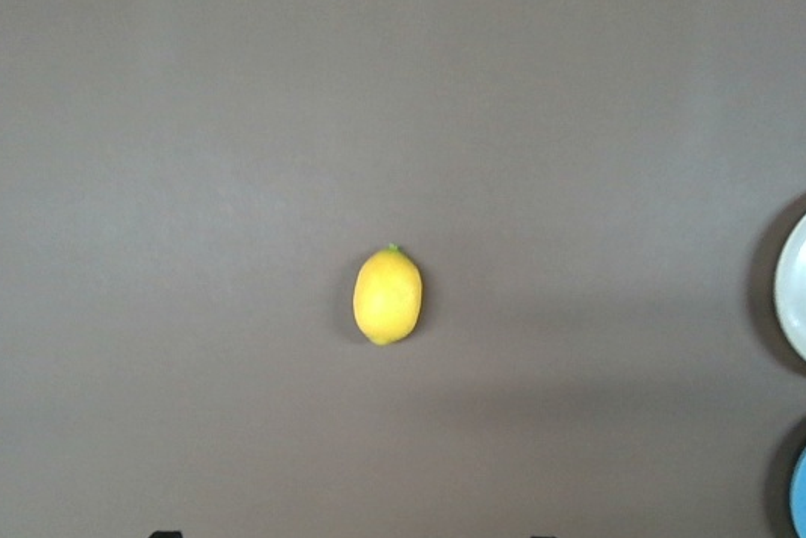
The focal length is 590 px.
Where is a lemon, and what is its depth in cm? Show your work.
Location: (387, 295)
Endpoints: (387, 248), (387, 343)
Span in the image = 343 - 248 = 95 px
Real span ≈ 8.7 cm
Distance = focal length × real span / span in the image = 590 × 8.7 / 95 = 54.0 cm
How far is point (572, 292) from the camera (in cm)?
57.7
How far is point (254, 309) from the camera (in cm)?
57.8
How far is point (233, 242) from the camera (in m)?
0.57
